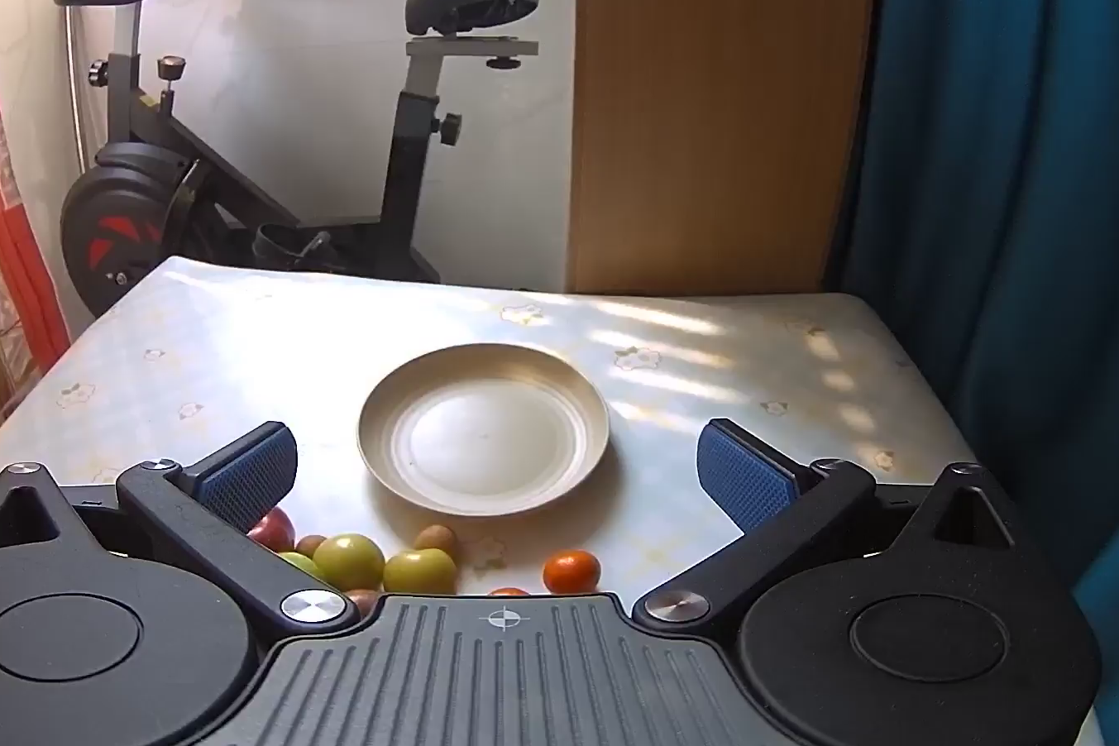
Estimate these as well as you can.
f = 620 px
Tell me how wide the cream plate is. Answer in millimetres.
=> Around 192 millimetres
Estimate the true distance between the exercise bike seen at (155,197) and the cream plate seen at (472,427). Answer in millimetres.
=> Around 873 millimetres
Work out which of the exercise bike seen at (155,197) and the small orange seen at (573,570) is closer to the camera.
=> The small orange
